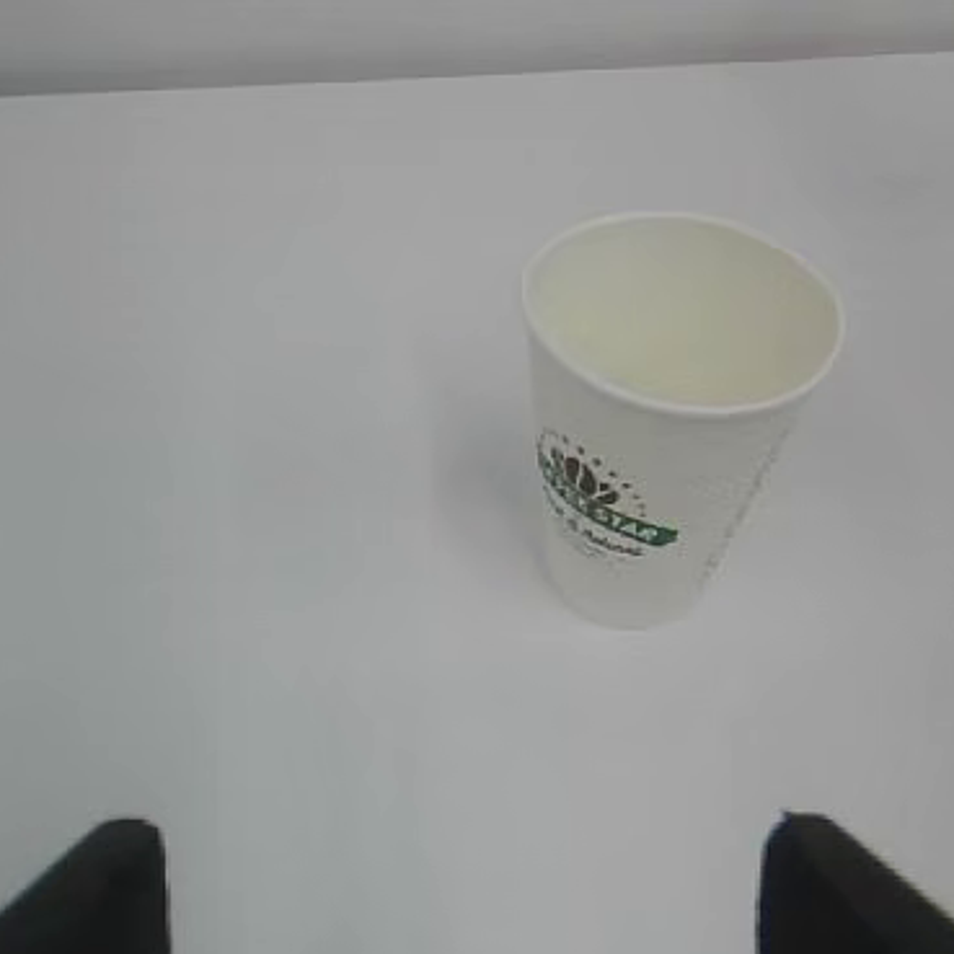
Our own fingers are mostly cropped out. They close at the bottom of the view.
Query: Would a 13 cm advance of the TCP along its approach vector fall short of the paper cup seen at 673,427?
[A] Yes
[B] No
Result: A
Query: Quick one: lateral offset from the jaws to the paper cup seen at 673,427?
[A] right by 5.8 cm
[B] left by 5.8 cm
Result: A
